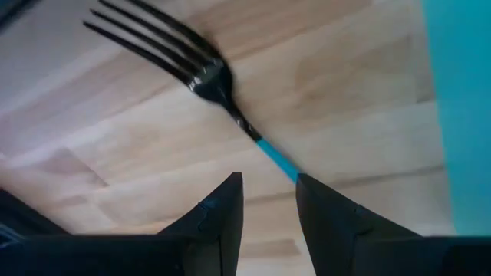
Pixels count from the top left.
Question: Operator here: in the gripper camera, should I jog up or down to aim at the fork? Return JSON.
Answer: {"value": "up"}

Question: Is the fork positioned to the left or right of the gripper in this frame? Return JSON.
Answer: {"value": "left"}

